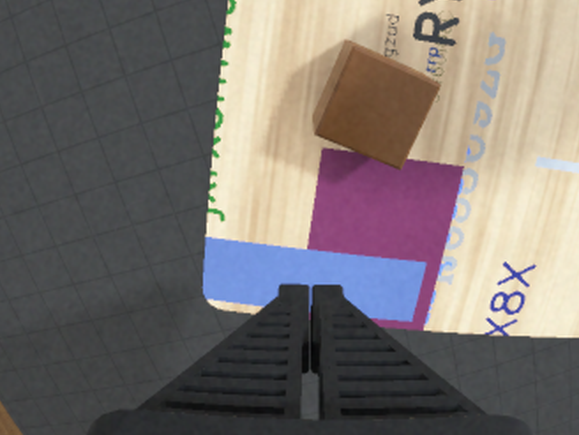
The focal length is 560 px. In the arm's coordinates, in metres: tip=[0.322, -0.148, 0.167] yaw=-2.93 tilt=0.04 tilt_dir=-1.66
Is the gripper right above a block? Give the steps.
Block: pixel (373, 105)
Spot straight below the gripper: (307, 199)
Error right in the image ~ 0.023 m
Error up in the image ~ 0.048 m
Image right, in the arm's axes = (cos(yaw), sin(yaw)) = (cos(-2.93), sin(-2.93)) = (-0.978, -0.210)
Image up, in the arm's axes = (-sin(yaw), cos(yaw)) = (0.210, -0.978)
Move = error right * image right + error up * image up = 0.023 * (-0.978, -0.210) + 0.048 * (0.210, -0.978) = (-0.012, -0.052) m
New position = tip + move = (0.322, -0.148) + (-0.012, -0.052) = (0.310, -0.200) m
Distance to move = sqrt((-0.012)**2 + (-0.052)**2) = 0.053 m
Lined up (within 0.02 m)? 0.053 >= 0.02, so no
